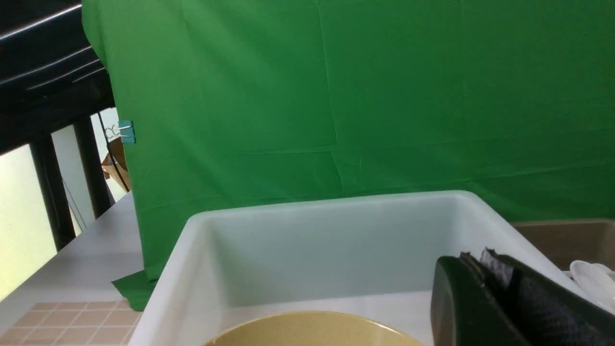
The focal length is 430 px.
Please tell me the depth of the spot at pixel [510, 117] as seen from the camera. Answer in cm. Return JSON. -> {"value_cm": 63.1}
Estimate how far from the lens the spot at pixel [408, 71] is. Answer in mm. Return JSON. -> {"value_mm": 622}
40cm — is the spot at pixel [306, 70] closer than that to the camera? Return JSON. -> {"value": false}
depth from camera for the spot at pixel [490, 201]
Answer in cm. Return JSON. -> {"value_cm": 66.7}
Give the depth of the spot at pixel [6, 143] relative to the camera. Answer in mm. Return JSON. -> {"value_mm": 821}
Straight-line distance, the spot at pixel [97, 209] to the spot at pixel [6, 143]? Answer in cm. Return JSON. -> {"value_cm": 52.0}
